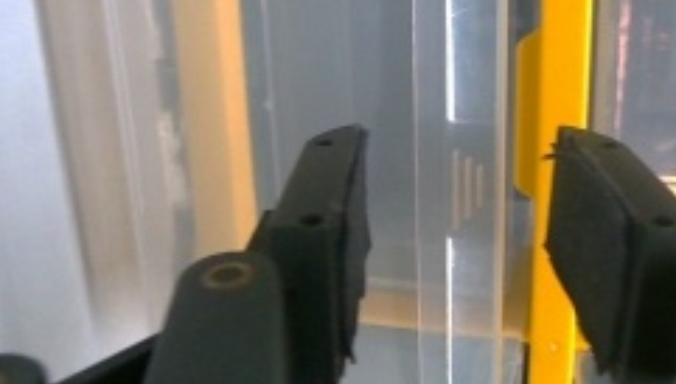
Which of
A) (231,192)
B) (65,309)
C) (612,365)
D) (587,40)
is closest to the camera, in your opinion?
(612,365)

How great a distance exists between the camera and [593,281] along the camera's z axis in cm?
8.4

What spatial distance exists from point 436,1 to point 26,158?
0.099 meters

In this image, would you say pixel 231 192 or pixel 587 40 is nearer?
pixel 587 40

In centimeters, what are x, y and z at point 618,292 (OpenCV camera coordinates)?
(3.6, 1.3, 7.6)

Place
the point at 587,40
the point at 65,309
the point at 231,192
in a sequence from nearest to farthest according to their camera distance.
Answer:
the point at 587,40 → the point at 65,309 → the point at 231,192

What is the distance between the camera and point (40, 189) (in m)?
0.150

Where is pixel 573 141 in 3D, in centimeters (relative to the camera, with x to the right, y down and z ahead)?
(3.9, -0.8, 9.6)

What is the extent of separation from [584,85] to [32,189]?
0.425 ft

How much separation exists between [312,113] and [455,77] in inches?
2.89

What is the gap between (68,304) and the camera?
0.160 m

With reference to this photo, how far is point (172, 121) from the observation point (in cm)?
18.4

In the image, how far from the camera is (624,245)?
7.5 cm

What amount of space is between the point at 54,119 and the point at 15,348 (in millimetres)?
53

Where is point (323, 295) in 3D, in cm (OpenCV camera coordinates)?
(-0.1, 1.2, 7.5)

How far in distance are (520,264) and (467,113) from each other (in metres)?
0.062

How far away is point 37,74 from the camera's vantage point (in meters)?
0.146

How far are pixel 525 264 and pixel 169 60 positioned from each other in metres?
0.114

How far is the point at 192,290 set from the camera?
70 millimetres

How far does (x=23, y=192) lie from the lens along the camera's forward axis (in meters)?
0.146

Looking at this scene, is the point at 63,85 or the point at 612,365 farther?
the point at 63,85

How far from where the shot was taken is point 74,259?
160mm

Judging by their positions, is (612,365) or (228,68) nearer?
(612,365)
